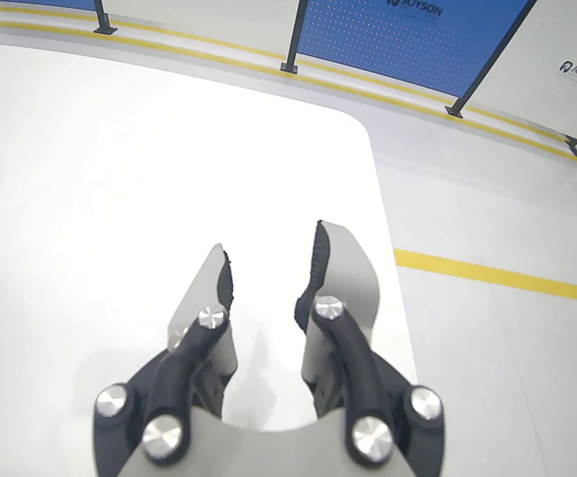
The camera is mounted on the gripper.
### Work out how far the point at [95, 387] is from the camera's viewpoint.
16.4 cm

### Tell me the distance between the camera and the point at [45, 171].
25.5 cm

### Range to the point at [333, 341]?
7.9 cm

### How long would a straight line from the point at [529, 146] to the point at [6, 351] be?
324.5 cm

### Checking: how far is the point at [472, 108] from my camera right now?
244.8 cm

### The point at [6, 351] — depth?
16.2 cm

